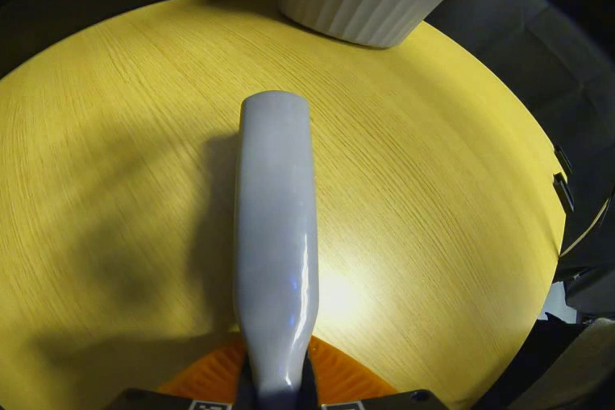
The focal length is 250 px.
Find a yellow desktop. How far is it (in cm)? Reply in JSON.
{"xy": [87, 171], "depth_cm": 12.8}
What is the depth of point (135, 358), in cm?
11.5
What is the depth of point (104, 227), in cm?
12.5
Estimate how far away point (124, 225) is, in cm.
12.8
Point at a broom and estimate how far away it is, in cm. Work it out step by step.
Position in the image: (275, 225)
Edges: (236, 299), (318, 299)
Apparent size = 318 - 236 = 82 px
Actual size: about 3.1 cm
Depth = focal length * actual size / apparent size = 250 * 3.1 / 82 = 9.5 cm
